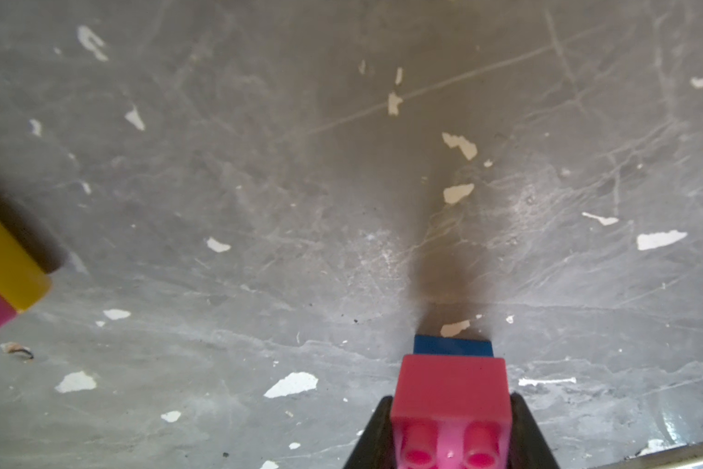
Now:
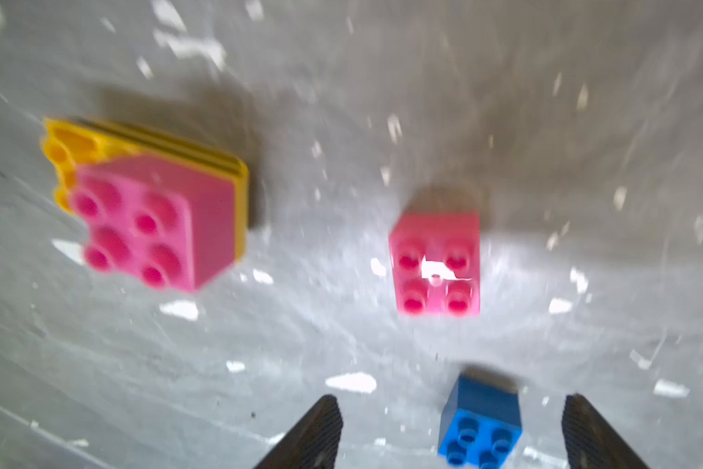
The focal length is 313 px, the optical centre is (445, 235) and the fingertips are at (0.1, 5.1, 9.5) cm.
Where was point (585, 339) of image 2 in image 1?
[514, 219]
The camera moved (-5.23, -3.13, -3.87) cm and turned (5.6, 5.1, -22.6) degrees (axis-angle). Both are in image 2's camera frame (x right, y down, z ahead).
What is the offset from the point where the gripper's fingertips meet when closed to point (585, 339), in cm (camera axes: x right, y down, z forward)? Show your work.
In image 1: (514, 219)
Lens distortion: small
Corrected for the turn = (514, 219) rotated by (-5.6, -5.1, 22.6) degrees = (481, 271)
Shift in x = 481 - 585 = -104 px
Pixels from centre = 481 - 445 = 36 px
Depth = (focal length * move right - pixels from centre * move ahead) / shift = (313 * (-5.23) - 36 * (-3.87)) / (-104) = (-1636.99 - (-139.32)) / (-104) = -1497.67 / (-104) = 14.4 cm
Right of the camera ~ 6.4 cm
Down from the camera ~ 4.5 cm
From the fingertips = (right, down, depth) - fingertips = (6.4, 4.5, 14.4) - (0.1, 5.1, 9.5) = (6.3, -0.6, 4.9) cm
Between the fingers? no
